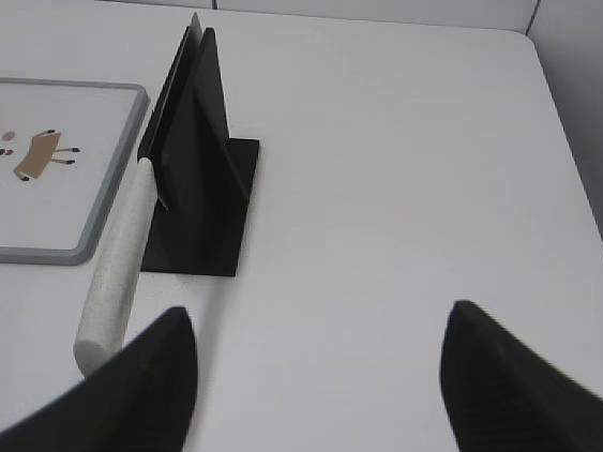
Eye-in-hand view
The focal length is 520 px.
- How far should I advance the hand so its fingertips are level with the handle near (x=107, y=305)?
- About 12.9 centimetres.
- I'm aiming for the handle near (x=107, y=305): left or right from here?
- Left for the handle near (x=107, y=305).
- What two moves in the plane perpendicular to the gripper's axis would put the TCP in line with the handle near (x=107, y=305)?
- Shift 10.5 centimetres to the left and 6.7 centimetres down.
